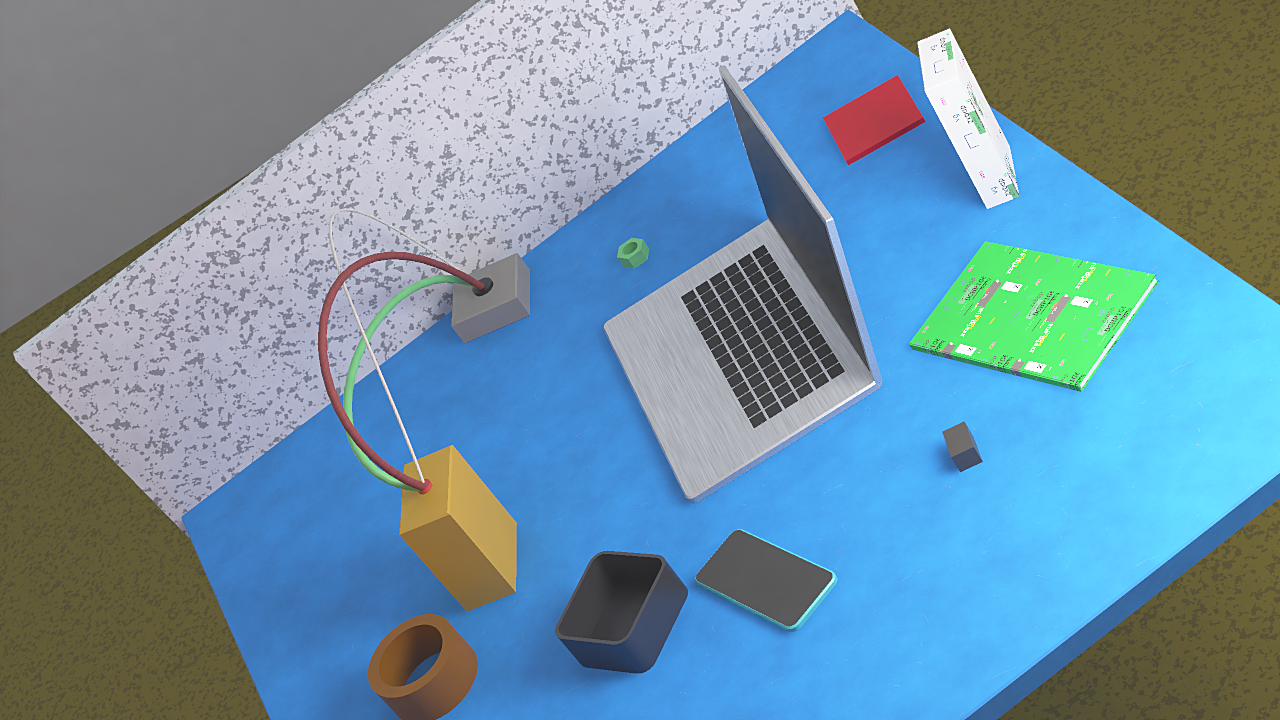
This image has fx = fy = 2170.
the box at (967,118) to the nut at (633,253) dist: 0.48 metres
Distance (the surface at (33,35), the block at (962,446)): 2.97 metres
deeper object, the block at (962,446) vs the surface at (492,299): The surface at (492,299)
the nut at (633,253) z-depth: 2.55 metres
